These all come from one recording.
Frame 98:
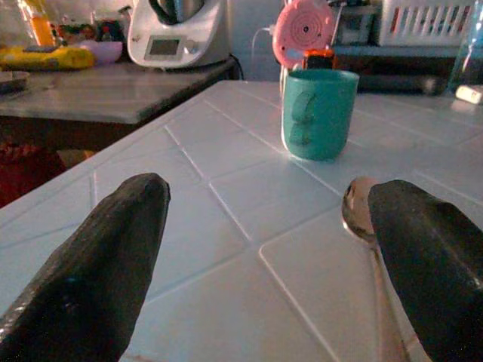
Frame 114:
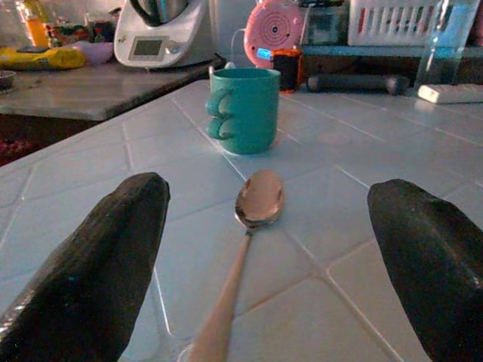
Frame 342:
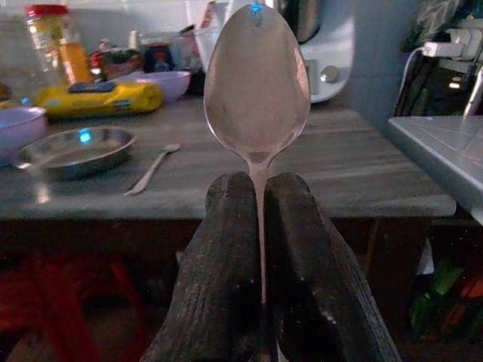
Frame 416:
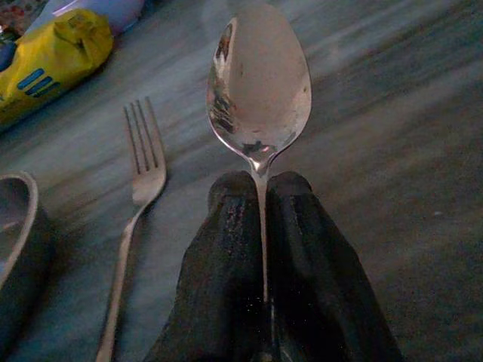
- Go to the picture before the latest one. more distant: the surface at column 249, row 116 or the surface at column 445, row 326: The surface at column 445, row 326
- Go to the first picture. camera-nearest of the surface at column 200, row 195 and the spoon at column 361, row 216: The spoon at column 361, row 216
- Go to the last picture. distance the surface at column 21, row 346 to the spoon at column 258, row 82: 14.8 cm
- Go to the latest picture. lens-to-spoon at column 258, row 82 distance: 11.7 cm
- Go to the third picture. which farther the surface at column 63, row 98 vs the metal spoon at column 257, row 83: The surface at column 63, row 98
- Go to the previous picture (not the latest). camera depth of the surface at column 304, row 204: 7.6 cm
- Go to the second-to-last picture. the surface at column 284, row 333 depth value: 6.7 cm
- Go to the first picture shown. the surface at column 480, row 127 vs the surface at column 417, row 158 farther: The surface at column 480, row 127
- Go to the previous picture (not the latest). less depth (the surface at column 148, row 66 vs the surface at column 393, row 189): The surface at column 393, row 189
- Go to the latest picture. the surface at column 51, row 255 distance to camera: 16.1 cm
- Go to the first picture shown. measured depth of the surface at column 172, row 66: 85.2 cm
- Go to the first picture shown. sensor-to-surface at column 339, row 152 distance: 34.3 cm
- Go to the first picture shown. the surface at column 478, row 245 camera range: 6.3 cm
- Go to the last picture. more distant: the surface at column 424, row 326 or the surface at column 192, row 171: The surface at column 192, row 171
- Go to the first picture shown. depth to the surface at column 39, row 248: 22.4 cm
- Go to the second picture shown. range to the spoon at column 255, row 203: 25.2 cm
